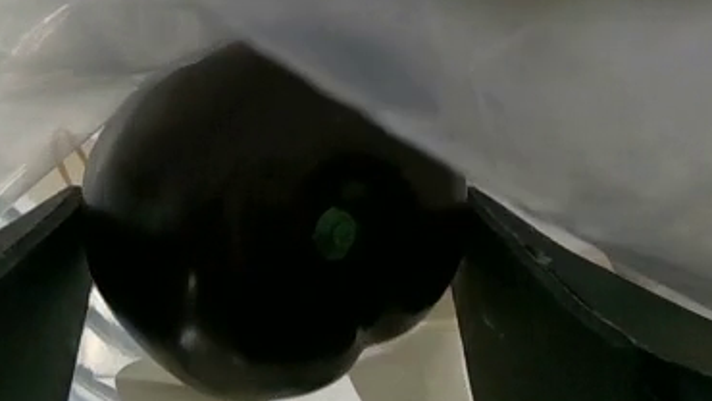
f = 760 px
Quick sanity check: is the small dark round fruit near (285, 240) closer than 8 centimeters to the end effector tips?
Yes
